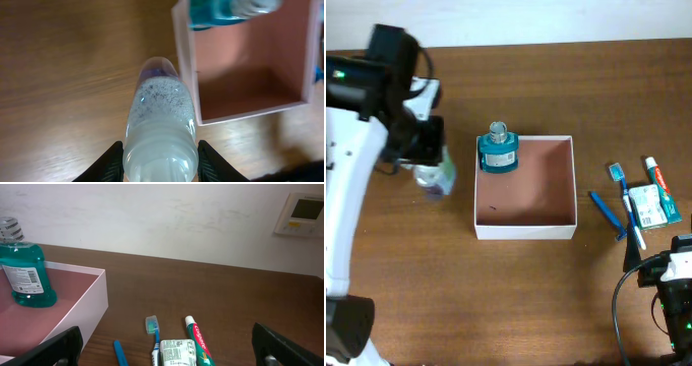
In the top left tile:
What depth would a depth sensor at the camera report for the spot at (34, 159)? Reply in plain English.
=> 33.9 centimetres or so.
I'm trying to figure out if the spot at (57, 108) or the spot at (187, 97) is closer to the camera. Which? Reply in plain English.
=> The spot at (187, 97) is in front.
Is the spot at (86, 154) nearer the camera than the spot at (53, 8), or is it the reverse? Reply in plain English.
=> Closer: the spot at (53, 8)
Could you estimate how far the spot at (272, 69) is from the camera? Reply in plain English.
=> 33.7 centimetres or so.
